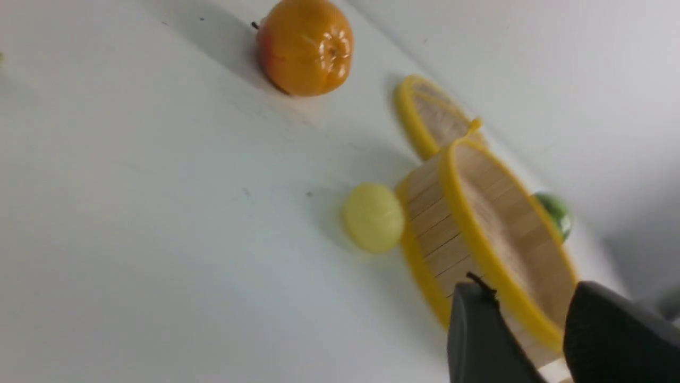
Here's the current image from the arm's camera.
**Question:** How far off is the surface at [245, 65] from whoever took this picture?
**Answer:** approx. 39.3 cm

**Question:** I need to know which of the basket wall and the surface at [585, 150] is farther from the camera.
**Answer:** the surface at [585, 150]

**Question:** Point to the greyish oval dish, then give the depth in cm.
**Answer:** no greyish oval dish visible

